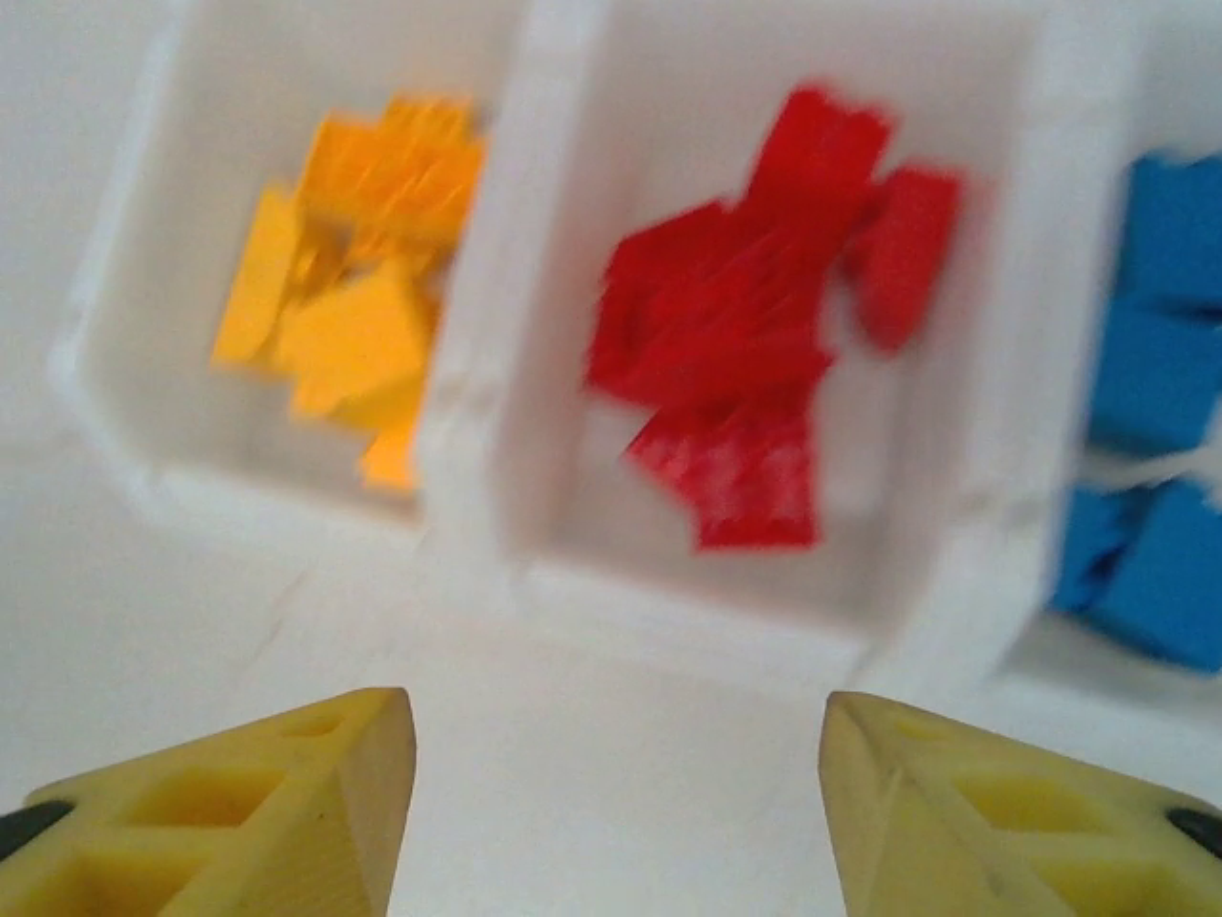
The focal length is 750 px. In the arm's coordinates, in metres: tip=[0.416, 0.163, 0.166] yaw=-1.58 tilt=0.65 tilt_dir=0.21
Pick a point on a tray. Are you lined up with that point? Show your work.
Tray: pixel (506, 287)
Spot straight below the gripper: (683, 651)
Gap right in the picture ≈ -0.039 m
Gap up in the picture ≈ 0.087 m
Picture right, in the arm's axes = (cos(yaw), sin(yaw)) = (cos(-1.58), sin(-1.58)) = (-0.009, -1.000)
Picture up, in the arm's axes = (-sin(yaw), cos(yaw)) = (1.000, -0.009)
Move = gap right × picture right + gap up × picture up = -0.039 × (-0.009, -1.000) + 0.087 × (1.000, -0.009) = (0.087, 0.038) m
Goal = tip + move = (0.416, 0.163) + (0.087, 0.038) = (0.503, 0.201) m
Length of the move = √(0.087² + 0.038²) = 0.095 m
Lined up (within 0.02 m)? 0.095 ≥ 0.02, so no
